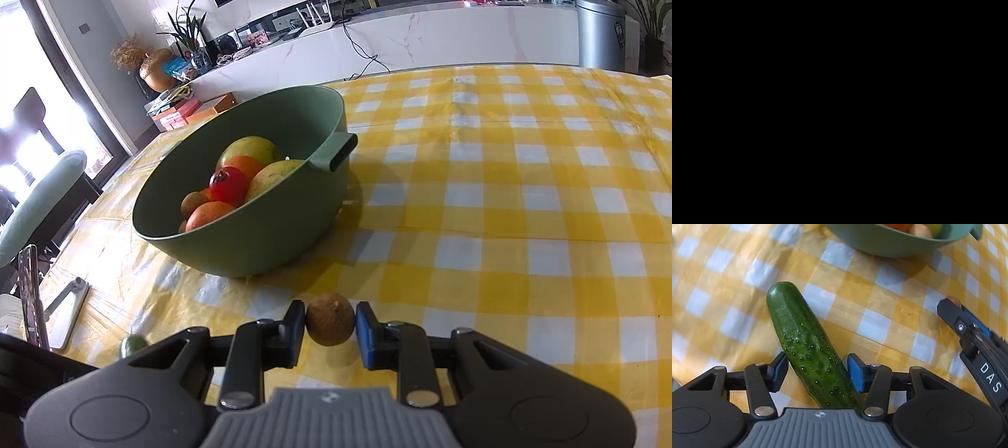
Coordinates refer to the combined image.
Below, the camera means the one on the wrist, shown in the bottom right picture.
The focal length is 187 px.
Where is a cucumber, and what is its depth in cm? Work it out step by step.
Location: (804, 343)
Edge pixels: (789, 361), (829, 339)
Apparent span = √((829 - 789)² + (361 - 339)²) = 46 px
Real span ≈ 3.3 cm
Depth = focal length × real span / apparent span = 187 × 3.3 / 46 = 13.4 cm
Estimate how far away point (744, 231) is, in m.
0.193
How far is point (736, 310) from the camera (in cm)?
17.4
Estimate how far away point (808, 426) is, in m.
0.053
